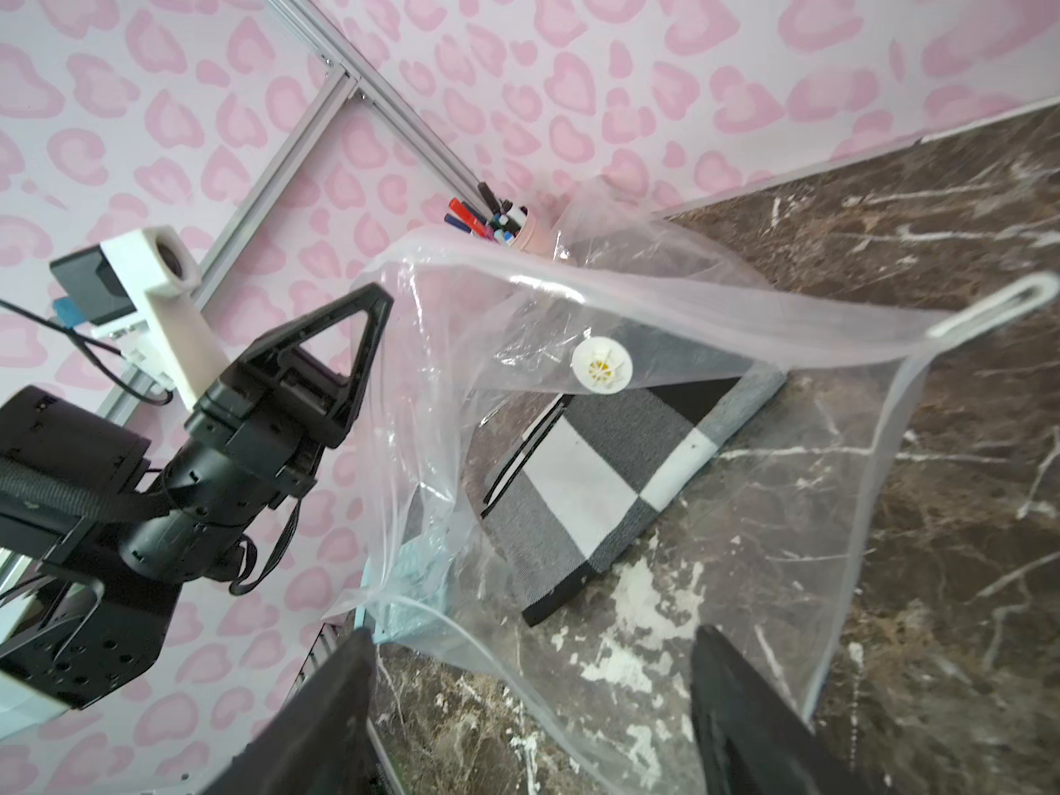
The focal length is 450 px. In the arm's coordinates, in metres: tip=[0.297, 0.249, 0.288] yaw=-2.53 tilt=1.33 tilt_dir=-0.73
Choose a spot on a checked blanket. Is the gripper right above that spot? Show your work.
Checked blanket: pixel (587, 475)
Spot straight below the gripper: (871, 788)
Error right in the picture ≈ -0.140 m
Error up in the picture ≈ 0.239 m
Picture right, in the arm's axes = (cos(yaw), sin(yaw)) = (cos(-2.53), sin(-2.53)) = (-0.819, -0.574)
Picture up, in the arm's axes = (-sin(yaw), cos(yaw)) = (0.574, -0.819)
Move = error right × picture right + error up × picture up = -0.140 × (-0.819, -0.574) + 0.239 × (0.574, -0.819) = (0.252, -0.115) m
Target = tip + move = (0.297, 0.249) + (0.252, -0.115) = (0.549, 0.134) m
Distance to move = √(0.252² + (-0.115)²) = 0.277 m
Lined up (within 0.02 m)? 0.277 ≥ 0.02, so no
